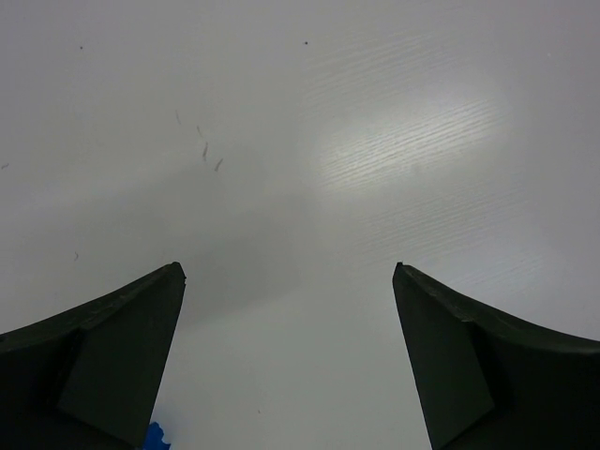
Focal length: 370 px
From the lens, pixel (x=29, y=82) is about 13.1 inches away.
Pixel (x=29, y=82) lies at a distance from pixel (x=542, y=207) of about 20.0 inches.
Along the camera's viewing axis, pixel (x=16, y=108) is 13.2 inches out.
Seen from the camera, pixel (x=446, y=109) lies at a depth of 13.9 inches.
